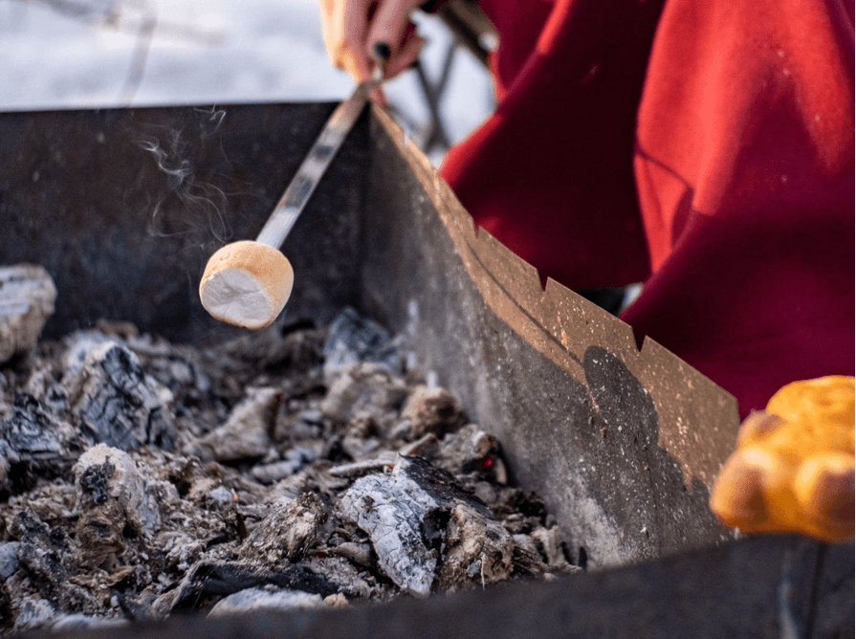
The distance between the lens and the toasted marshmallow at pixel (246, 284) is 322 mm.
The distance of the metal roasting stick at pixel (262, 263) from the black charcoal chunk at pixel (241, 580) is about 107 mm.
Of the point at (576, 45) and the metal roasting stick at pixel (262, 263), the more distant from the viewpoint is the point at (576, 45).
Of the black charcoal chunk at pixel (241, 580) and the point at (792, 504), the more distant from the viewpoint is the black charcoal chunk at pixel (241, 580).
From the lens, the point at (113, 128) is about 459 mm away.
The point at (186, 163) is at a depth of 480 mm.
